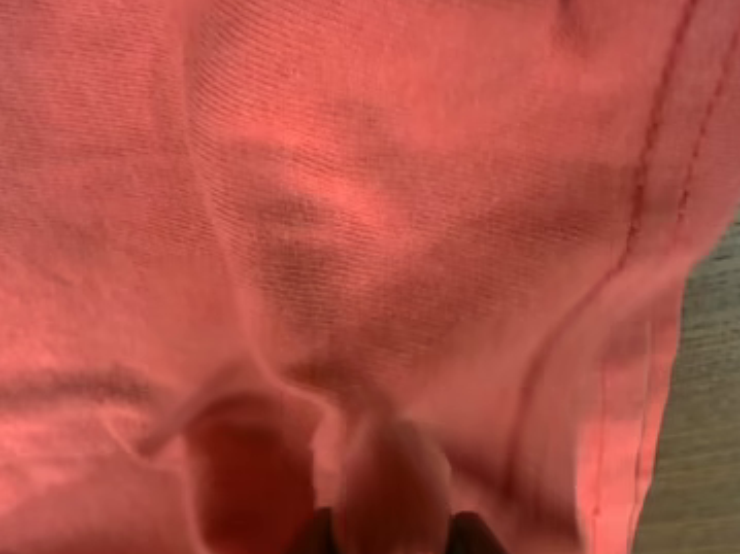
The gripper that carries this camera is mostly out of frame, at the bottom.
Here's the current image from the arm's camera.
Operator: In gripper-forward terms, how far away is the red cloth at pixel column 221, row 190 from the tips? I need it in millimetres. Roughly is fine. Leave out the unit.
Robot: 29
Operator: What's the planar correction from the current tool axis to the red cloth at pixel column 221, row 190? I need it in millimetres. Roughly is fine.
Robot: left: 29, up: 43
